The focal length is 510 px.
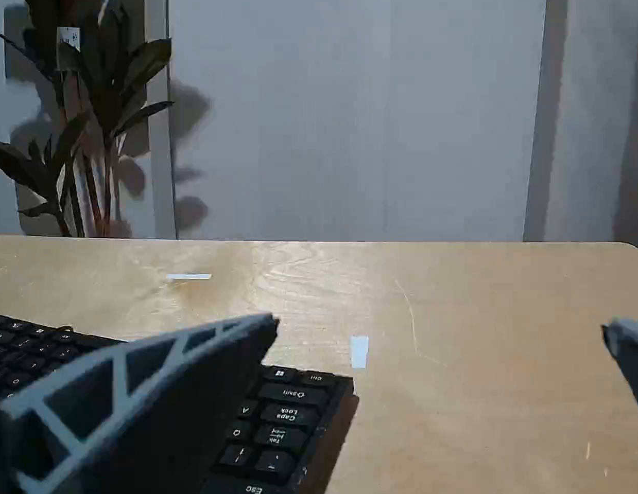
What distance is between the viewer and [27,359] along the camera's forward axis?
0.35 m

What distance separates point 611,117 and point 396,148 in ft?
3.12

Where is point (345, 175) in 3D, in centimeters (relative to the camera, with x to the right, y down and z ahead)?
(8.6, -26.7, 192.8)

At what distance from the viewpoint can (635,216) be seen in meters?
1.97

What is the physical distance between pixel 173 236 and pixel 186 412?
1988 mm

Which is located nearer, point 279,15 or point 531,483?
point 531,483

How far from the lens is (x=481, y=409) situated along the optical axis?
327mm

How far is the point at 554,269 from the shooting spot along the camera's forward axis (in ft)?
1.70

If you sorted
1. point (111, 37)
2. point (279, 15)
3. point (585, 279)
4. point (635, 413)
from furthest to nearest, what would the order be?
point (279, 15) > point (111, 37) > point (585, 279) > point (635, 413)

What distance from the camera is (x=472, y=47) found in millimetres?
1574

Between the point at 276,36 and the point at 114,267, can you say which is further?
the point at 276,36

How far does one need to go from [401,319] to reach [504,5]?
4.851ft

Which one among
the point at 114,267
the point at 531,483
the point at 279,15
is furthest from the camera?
the point at 279,15

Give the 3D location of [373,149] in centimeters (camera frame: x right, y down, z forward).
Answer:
(18.7, -36.2, 188.7)

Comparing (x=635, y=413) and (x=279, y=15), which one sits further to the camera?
(x=279, y=15)

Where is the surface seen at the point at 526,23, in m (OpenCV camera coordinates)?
(0.679, -0.756, 1.527)

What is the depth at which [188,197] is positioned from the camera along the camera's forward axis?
2002 mm

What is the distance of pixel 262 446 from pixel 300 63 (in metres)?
1.71

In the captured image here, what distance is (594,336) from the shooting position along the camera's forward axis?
0.40m

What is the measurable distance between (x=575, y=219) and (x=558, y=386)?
1.89m

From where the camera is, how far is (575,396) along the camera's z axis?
0.33 m

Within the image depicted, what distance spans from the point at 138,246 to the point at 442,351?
381mm

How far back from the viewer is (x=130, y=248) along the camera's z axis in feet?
2.00
